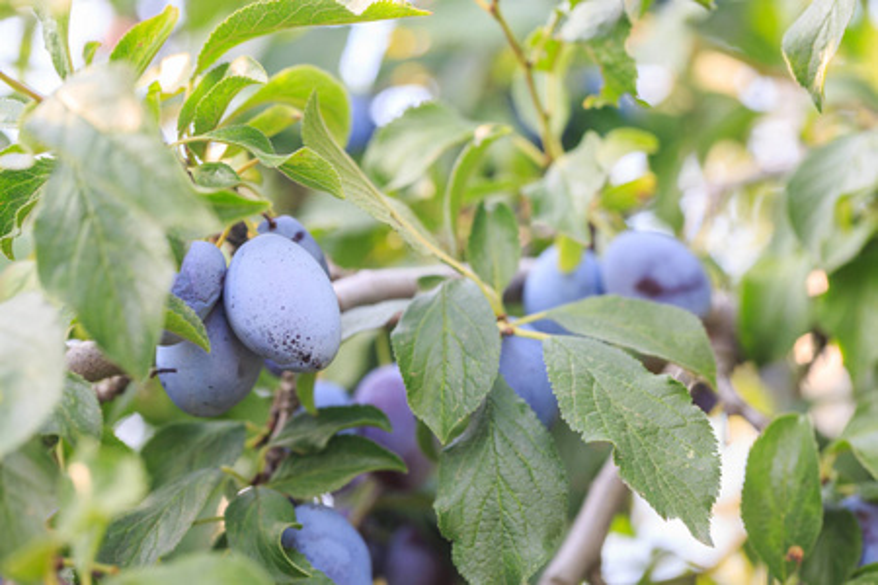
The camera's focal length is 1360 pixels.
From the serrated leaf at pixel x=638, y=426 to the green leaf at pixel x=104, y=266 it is 0.173 meters.
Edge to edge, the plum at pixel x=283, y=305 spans 0.032 meters.
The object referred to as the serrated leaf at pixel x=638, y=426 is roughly 0.070 meters long.
